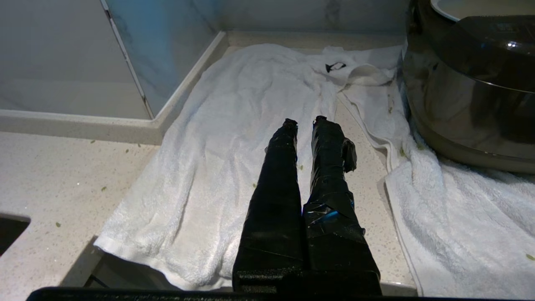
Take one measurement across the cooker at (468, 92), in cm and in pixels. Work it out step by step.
Actual size ≈ 18.4 cm
Edges: (468, 16), (468, 164)
Size in the image = 164 - 16 = 148 px
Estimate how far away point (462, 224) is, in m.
0.340
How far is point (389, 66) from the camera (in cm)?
59.2
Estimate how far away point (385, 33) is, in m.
0.696
